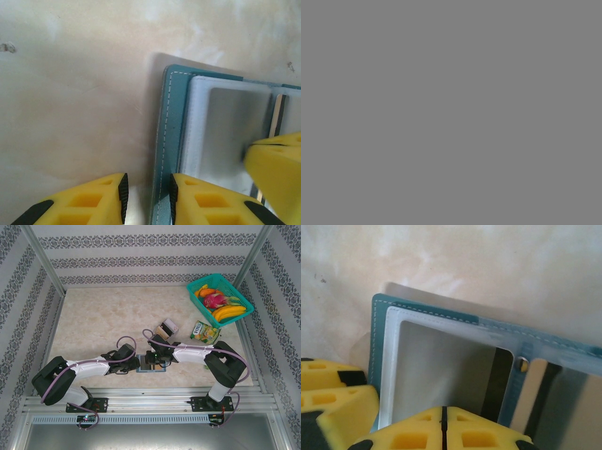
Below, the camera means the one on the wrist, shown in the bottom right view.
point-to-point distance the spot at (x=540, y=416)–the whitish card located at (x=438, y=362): 0.047 meters
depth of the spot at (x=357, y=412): 0.101 meters
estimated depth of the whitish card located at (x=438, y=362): 0.097 meters
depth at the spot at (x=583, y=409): 0.079 meters
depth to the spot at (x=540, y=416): 0.085 meters
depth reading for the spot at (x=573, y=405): 0.080 meters
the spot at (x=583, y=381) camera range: 0.077 meters
